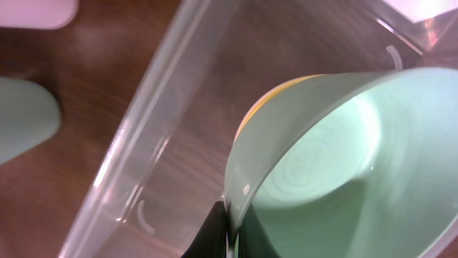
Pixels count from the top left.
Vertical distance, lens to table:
214 millimeters.
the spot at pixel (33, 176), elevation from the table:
0 millimeters.
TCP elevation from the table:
129 millimeters.
